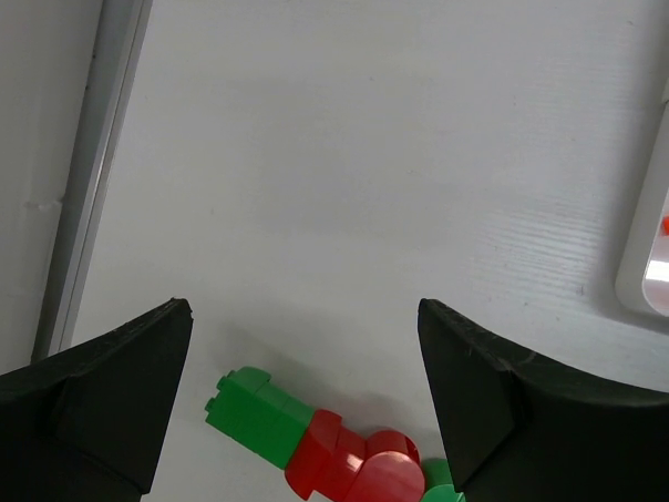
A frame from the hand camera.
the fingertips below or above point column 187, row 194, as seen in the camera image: below
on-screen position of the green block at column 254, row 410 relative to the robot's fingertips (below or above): below
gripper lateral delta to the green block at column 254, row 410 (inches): 1.3 left
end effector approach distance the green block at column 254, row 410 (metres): 0.015
